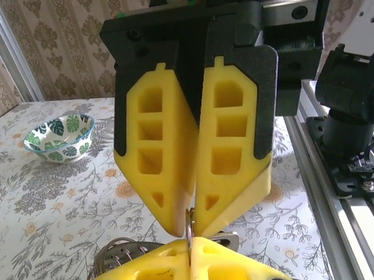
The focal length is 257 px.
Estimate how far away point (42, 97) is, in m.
0.794
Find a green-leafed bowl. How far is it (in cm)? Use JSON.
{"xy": [59, 136], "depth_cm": 49.8}
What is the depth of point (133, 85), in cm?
10.4
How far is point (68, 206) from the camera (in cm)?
37.7
